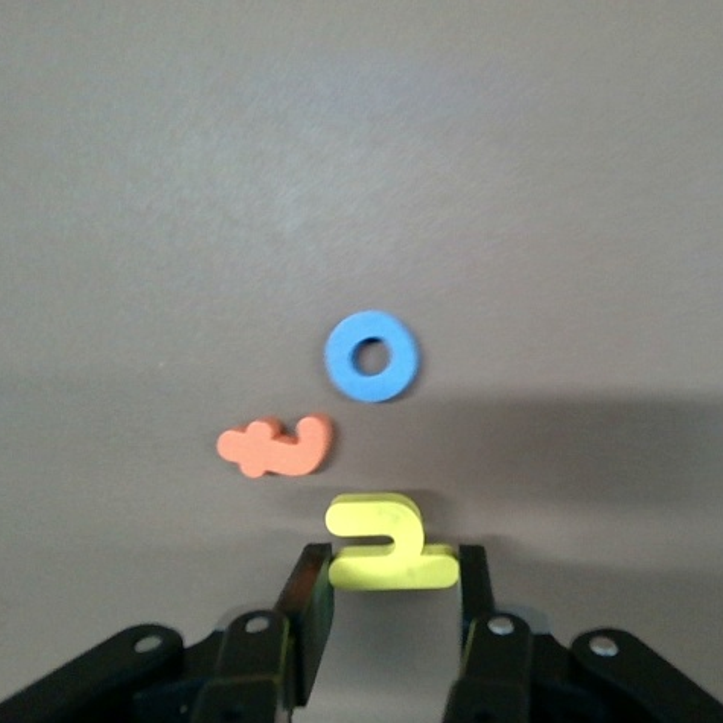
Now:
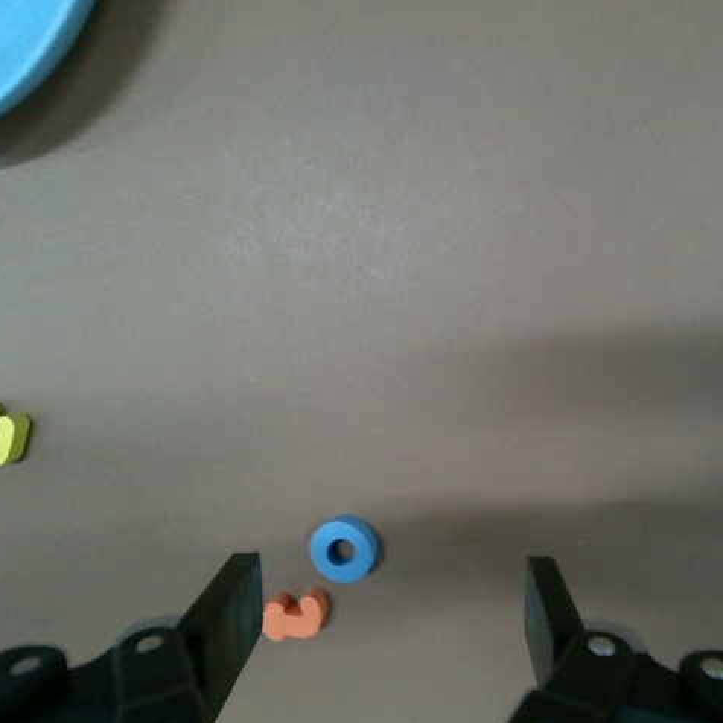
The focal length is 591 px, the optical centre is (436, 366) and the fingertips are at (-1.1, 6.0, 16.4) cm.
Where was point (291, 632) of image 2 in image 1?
[277, 466]
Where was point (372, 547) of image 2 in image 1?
[415, 353]
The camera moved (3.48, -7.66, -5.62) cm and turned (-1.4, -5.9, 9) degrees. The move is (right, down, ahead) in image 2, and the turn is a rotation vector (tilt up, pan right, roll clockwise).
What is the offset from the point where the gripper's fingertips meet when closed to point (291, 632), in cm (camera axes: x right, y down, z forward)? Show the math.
In image 1: (277, 466)
Lens distortion: small
With the camera's turn undone = (277, 466) rotated by (1.4, 5.9, -9) degrees = (357, 468)
Parallax in y = 468 - 632 = -164 px
Pixels from centre = 468 - 366 = 102 px
Depth = (focal length * move down - pixels from centre * move ahead) / parallax = (591 * (-7.66) - 102 * (-5.62)) / (-164) = (-4527.06 - (-573.24)) / (-164) = -3953.82 / (-164) = 24.1 cm
Right of the camera ~ -6.0 cm
Down from the camera ~ 11.0 cm
Offset = (right, down, depth) - fingertips = (-6.0, 11.0, 24.1) - (-1.1, 6.0, 16.4) = (-4.9, 5.0, 7.7) cm
Between the fingers? no
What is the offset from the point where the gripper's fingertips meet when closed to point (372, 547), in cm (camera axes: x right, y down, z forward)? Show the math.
In image 1: (415, 353)
Lens distortion: small
With the camera's turn undone = (415, 353) rotated by (1.4, 5.9, -9) degrees = (473, 337)
Parallax in y = 337 - 547 = -210 px
Pixels from centre = 337 - 366 = -29 px
Depth = (focal length * move down - pixels from centre * move ahead) / parallax = (591 * (-7.66) - (-29) * (-5.62)) / (-210) = (-4527.06 - 162.98) / (-210) = -4690.04 / (-210) = 22.3 cm
Right of the camera = (x - centre x) * depth / focal length = (372 - 436) * 22.3 / 591 = -2.4 cm
Down from the camera = (y - centre y) * depth / focal length = (547 - 366) * 22.3 / 591 = 6.8 cm
Offset = (right, down, depth) - fingertips = (-2.4, 6.8, 22.3) - (-1.1, 6.0, 16.4) = (-1.3, 0.8, 5.9) cm
Between the fingers? no
